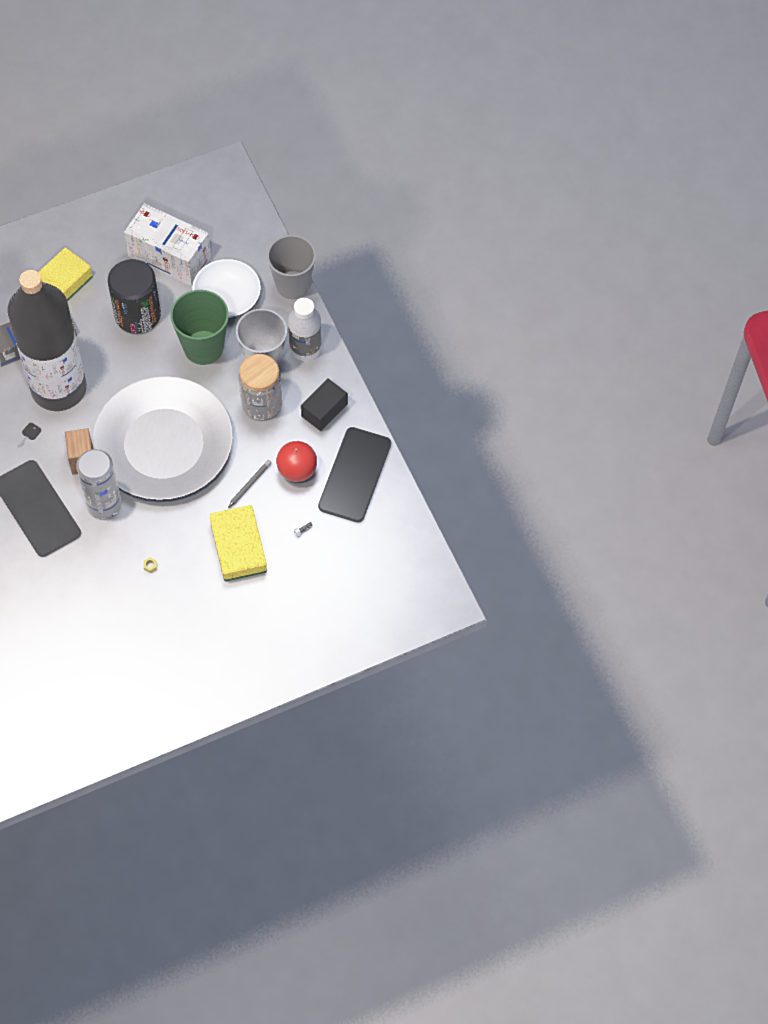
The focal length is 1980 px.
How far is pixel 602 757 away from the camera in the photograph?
151.09 inches

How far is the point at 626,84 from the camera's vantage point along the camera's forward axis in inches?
178.97

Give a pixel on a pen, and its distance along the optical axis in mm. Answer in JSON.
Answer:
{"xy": [250, 483], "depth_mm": 3018}

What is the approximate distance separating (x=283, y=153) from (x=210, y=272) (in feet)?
4.39

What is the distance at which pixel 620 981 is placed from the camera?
3.65 metres

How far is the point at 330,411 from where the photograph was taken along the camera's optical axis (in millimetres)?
3047

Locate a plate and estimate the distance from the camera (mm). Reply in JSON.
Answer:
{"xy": [164, 437], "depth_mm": 3055}

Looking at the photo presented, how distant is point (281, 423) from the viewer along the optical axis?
3.07m

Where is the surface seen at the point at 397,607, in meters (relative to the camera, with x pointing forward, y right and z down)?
(2.942, 0.020, 0.142)

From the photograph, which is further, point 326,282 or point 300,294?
point 326,282

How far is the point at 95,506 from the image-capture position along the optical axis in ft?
9.70

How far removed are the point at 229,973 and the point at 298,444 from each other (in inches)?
45.68

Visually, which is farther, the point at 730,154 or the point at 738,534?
the point at 730,154

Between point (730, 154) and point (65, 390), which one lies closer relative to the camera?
point (65, 390)

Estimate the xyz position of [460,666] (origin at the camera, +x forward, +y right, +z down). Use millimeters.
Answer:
(3915, 151, 305)

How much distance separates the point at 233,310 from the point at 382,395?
1.05 m

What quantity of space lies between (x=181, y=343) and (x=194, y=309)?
61 mm

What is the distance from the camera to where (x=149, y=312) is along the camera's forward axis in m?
3.09

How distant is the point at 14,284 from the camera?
3.17 meters
